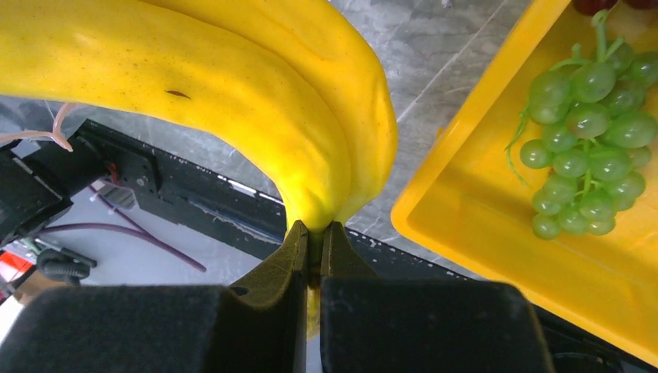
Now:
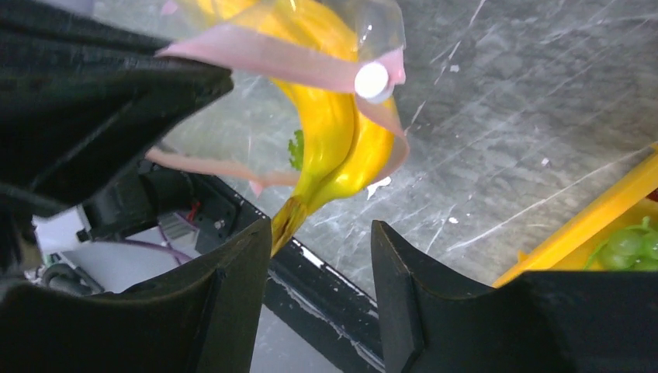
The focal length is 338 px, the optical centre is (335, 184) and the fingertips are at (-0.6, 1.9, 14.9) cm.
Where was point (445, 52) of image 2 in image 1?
out of view
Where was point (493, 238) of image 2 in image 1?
[411, 119]
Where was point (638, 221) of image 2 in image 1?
[565, 53]
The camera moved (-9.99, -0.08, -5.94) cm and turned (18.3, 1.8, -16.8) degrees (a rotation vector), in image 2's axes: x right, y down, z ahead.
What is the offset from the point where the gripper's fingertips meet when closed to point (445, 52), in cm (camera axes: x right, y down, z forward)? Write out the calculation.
Same point in image 1: out of view, so can't triangulate
Depth: about 30.1 cm
Right of the camera: about 9.9 cm
Down from the camera: about -11.9 cm
Offset = (right, down, depth) - fingertips = (9.9, -11.9, 30.1) - (-0.6, 1.9, 14.9) = (10.5, -13.8, 15.2) cm
Between the fingers? no
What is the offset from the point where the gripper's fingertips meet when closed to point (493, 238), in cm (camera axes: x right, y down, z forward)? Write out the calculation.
Same point in image 1: (411, 119)
Lens distortion: small
With the camera's turn undone = (411, 119) rotated by (-18.3, -1.8, 16.8) degrees = (400, 250)
Parallax in x = 400 - 493 = -93 px
Pixels from centre = 400 - 335 = 65 px
Depth = (focal length * move right - pixels from centre * move ahead) / parallax = (338 * (-9.99) - 65 * (-5.94)) / (-93) = (-3376.62 - (-386.1)) / (-93) = -2990.52 / (-93) = 32.2 cm
Right of the camera: about 15.2 cm
Down from the camera: about 5.1 cm
Offset = (right, down, depth) - fingertips = (15.2, 5.1, 32.2) - (-0.6, 1.9, 14.9) = (15.8, 3.2, 17.3) cm
Between the fingers? no
